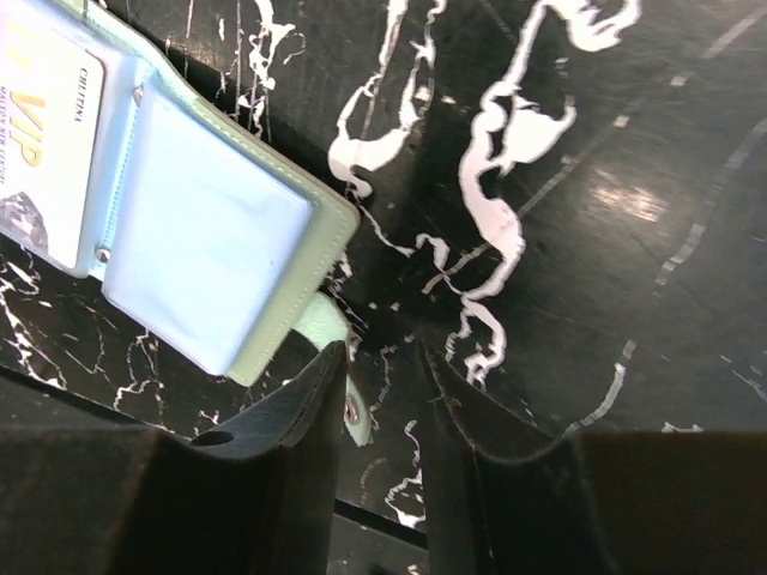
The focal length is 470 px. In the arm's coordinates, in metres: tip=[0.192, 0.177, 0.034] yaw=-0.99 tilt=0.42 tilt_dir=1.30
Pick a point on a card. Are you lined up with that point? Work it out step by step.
Card: at (52, 80)
Going straight down, the gripper lands at: (398, 314)
Gap right in the image ≈ -0.106 m
Gap up in the image ≈ 0.075 m
Image right, in the arm's axes = (cos(yaw), sin(yaw)) = (cos(-0.99), sin(-0.99)) = (0.549, -0.836)
Image up, in the arm's axes = (-sin(yaw), cos(yaw)) = (0.836, 0.549)
Move = gap right × image right + gap up × image up = -0.106 × (0.549, -0.836) + 0.075 × (0.836, 0.549) = (0.005, 0.130) m
New position = tip + move = (0.192, 0.177) + (0.005, 0.130) = (0.197, 0.307) m
Length of the move = √(0.005² + 0.130²) = 0.130 m
Lined up (within 0.02 m)? 0.130 ≥ 0.02, so no
